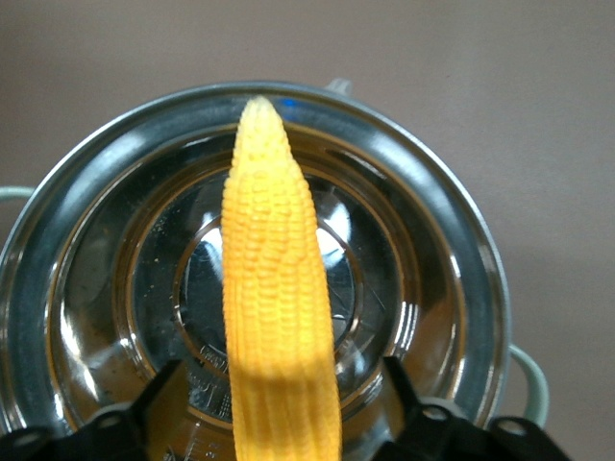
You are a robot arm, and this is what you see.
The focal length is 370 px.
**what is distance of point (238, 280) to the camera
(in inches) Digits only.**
5.9

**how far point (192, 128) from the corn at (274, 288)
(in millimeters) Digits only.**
87

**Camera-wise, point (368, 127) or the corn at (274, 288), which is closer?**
corn at (274, 288)

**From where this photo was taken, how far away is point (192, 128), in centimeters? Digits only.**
17.6

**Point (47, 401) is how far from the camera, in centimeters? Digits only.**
16.8

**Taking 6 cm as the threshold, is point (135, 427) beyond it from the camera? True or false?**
true

